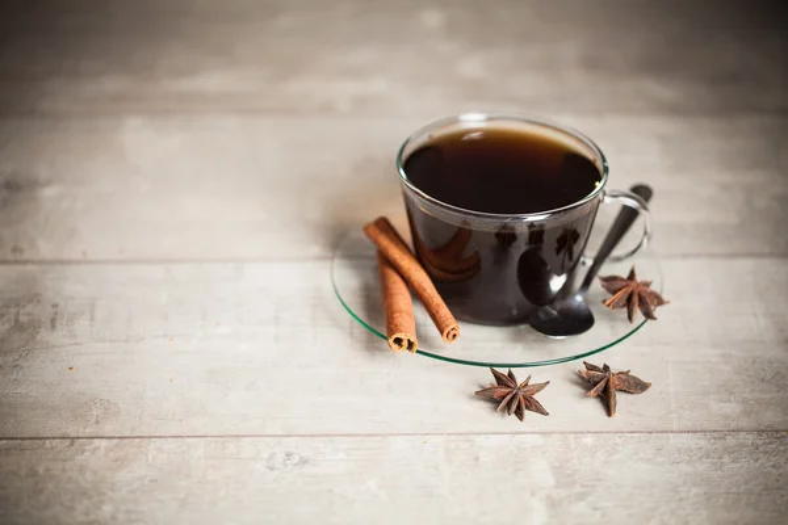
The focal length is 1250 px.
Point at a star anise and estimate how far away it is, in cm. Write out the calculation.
Position in the image: (515, 394)
Opposite edges: (480, 390), (547, 411)
Size in pixels = √((547 - 480)² + (411 - 390)²) = 70 px
True size ≈ 2.9 cm
Depth = focal length · true size / size in pixels = 1250 · 2.9 / 70 = 51.8 cm
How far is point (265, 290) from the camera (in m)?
0.592
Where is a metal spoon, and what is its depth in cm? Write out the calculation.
Position in the image: (575, 303)
Opposite edges: (550, 335), (648, 187)
Size in pixels = √((648 - 550)² + (335 - 187)²) = 178 px
True size ≈ 7.8 cm
Depth = focal length · true size / size in pixels = 1250 · 7.8 / 178 = 54.8 cm
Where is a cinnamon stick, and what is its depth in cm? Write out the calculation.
Position in the image: (413, 276)
Opposite edges: (373, 221), (456, 339)
Size in pixels = √((456 - 373)² + (339 - 221)²) = 144 px
True size ≈ 6.5 cm
Depth = focal length · true size / size in pixels = 1250 · 6.5 / 144 = 56.4 cm
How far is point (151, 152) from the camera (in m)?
0.702
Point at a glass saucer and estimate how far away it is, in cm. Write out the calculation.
Position in the image: (476, 335)
Opposite edges: (336, 295), (641, 327)
Size in pixels = √((641 - 336)² + (327 - 295)²) = 307 px
True size ≈ 13.3 cm
Depth = focal length · true size / size in pixels = 1250 · 13.3 / 307 = 54.2 cm
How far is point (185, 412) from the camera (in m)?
0.524
